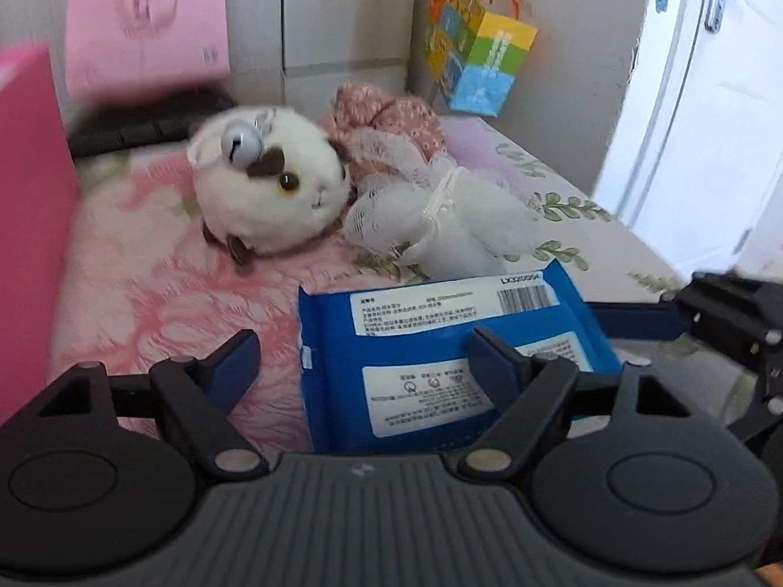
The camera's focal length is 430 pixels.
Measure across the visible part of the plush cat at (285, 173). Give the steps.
Actual size ≈ 7.2 cm
Endpoints: (196, 195), (342, 160)
Size in pixels = √((342 − 196)² + (195 − 160)²) = 150 px
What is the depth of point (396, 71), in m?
1.086
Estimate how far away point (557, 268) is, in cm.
17.9
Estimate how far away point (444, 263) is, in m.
0.188
